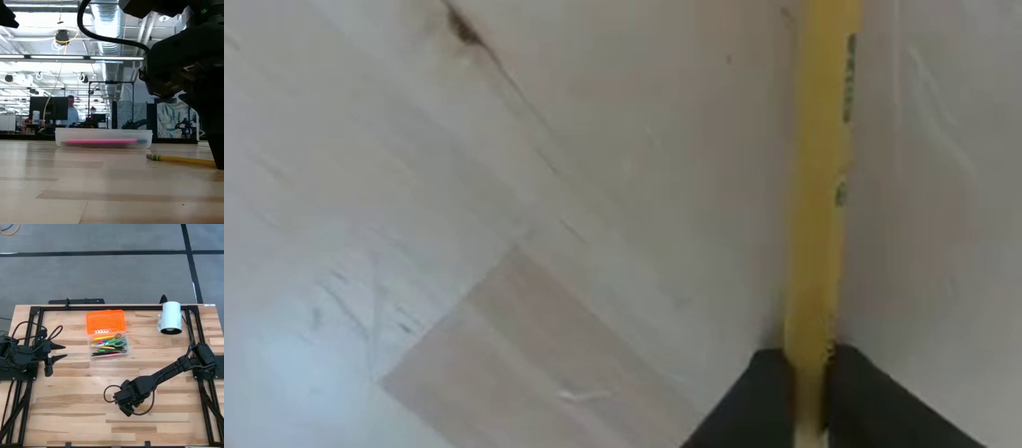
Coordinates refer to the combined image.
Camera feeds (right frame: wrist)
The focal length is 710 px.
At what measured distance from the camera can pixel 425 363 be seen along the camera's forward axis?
103 mm

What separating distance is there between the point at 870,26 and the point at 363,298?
0.073 meters

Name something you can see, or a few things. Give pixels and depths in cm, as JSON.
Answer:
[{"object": "yellow pencil", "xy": [818, 146], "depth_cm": 8.1}]

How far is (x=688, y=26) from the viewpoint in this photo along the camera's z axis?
0.080 metres

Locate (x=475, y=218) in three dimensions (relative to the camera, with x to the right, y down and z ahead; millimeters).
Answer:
(-18, -1, 93)

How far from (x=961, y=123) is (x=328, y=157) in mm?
76

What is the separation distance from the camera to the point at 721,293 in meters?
0.091

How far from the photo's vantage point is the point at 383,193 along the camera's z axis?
0.310ft

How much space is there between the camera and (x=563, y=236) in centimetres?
9.2

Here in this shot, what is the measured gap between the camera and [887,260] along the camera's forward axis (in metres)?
0.085

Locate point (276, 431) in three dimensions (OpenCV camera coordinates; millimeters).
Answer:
(-51, 31, 113)

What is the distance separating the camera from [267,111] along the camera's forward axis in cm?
9.3

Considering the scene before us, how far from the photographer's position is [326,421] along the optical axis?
0.110m

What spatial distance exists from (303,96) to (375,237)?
0.74 inches

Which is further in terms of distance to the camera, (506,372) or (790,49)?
(506,372)

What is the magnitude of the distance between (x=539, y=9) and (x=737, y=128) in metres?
0.025

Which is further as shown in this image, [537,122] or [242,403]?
[242,403]
